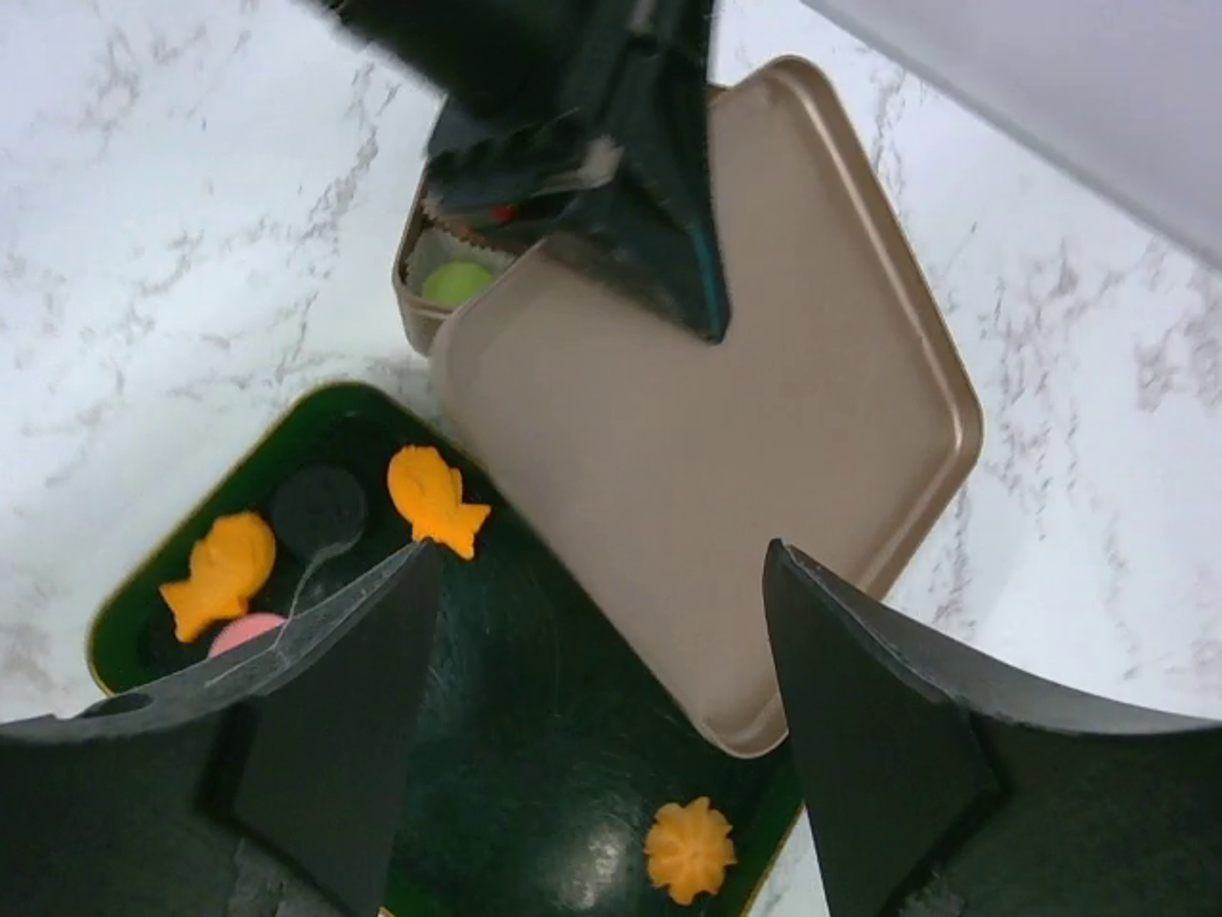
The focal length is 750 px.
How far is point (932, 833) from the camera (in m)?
0.07
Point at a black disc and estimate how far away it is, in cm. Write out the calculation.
Position in the image: (319, 509)
Opposite edges: (274, 527), (364, 491)
Size in pixels = sqrt((364 - 274)^2 + (527 - 491)^2) = 97 px
True size ≈ 4.6 cm
Distance = focal length * true size / size in pixels = 750 * 4.6 / 97 = 35.6 cm
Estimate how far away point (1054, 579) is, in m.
0.42
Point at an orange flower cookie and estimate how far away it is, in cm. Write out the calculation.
Position in the image: (688, 849)
Opposite edges: (646, 857), (733, 845)
Size in pixels = sqrt((733 - 646)^2 + (857 - 845)^2) = 88 px
True size ≈ 4.1 cm
Distance = focal length * true size / size in pixels = 750 * 4.1 / 88 = 34.9 cm
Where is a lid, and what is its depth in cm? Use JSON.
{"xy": [764, 383], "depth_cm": 26.9}
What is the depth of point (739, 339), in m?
0.26
